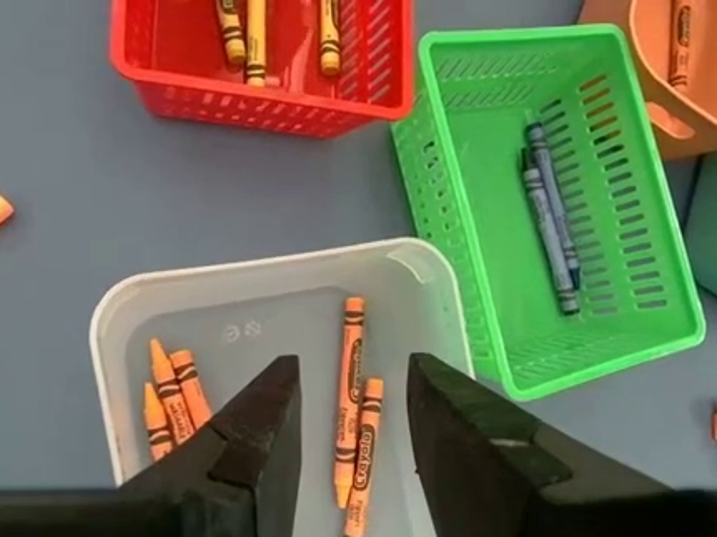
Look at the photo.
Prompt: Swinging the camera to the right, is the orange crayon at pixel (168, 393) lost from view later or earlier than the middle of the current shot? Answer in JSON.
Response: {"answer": "earlier"}

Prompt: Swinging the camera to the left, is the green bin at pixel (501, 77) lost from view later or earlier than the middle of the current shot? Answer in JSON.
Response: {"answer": "earlier"}

